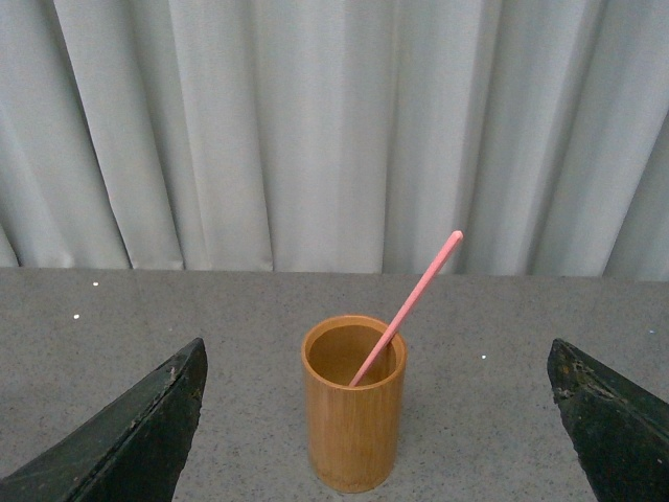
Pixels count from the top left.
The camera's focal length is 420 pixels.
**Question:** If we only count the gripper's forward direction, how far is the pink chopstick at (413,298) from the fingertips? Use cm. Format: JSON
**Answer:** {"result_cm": 17.9}

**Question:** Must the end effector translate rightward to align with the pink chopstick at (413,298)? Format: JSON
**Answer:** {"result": true}

